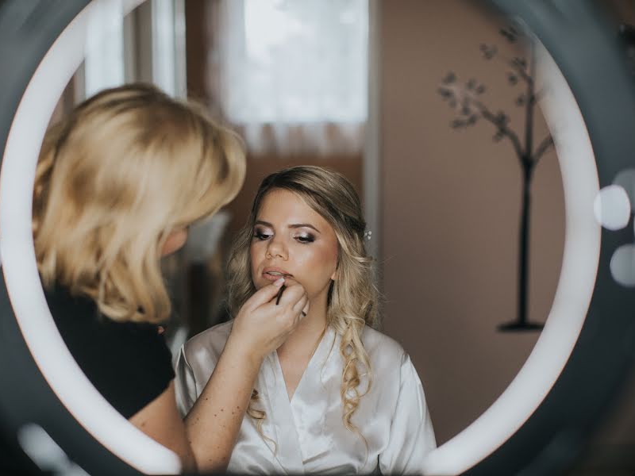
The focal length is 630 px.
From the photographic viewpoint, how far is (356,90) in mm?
2680

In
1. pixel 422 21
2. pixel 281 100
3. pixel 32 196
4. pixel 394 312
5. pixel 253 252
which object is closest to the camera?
pixel 32 196

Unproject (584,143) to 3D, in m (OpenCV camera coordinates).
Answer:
(0.27, -0.09, 0.65)

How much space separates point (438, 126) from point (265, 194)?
1.07m

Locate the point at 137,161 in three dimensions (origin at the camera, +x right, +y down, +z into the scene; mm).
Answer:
(-169, -72, 593)

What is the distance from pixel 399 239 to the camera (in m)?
1.67

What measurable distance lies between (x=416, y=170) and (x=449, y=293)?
331 millimetres

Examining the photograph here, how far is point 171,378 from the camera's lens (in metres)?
0.63

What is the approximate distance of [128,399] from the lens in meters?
0.62

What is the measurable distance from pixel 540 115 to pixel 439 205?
34cm

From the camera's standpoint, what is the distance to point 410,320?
1199 mm

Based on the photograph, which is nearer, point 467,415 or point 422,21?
point 467,415

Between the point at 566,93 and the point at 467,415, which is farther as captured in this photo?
the point at 467,415

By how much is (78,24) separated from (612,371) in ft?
2.07

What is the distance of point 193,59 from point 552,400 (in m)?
2.75

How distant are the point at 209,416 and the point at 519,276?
1194 millimetres

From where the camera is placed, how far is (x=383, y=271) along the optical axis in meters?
0.89

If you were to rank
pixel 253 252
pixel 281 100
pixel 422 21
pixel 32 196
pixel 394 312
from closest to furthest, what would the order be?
pixel 32 196
pixel 253 252
pixel 394 312
pixel 422 21
pixel 281 100

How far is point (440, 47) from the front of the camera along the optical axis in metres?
1.63

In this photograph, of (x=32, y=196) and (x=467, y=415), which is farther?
(x=467, y=415)

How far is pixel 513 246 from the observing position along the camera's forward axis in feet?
5.48

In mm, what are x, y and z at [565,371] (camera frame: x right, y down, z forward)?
(253, 136, 653)

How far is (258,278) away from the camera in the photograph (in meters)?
0.71
